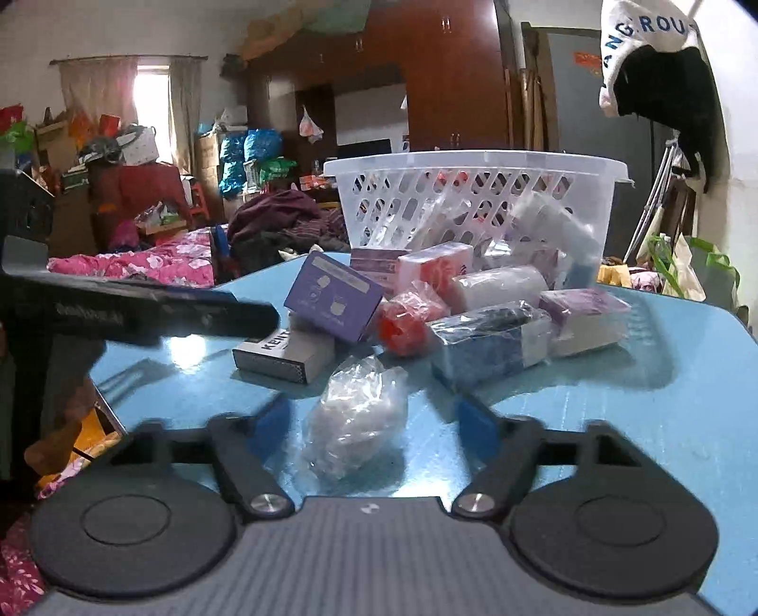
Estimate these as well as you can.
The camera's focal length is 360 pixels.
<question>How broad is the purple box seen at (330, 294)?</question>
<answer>5.0 cm</answer>
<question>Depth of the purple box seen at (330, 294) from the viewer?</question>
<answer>20.3 cm</answer>
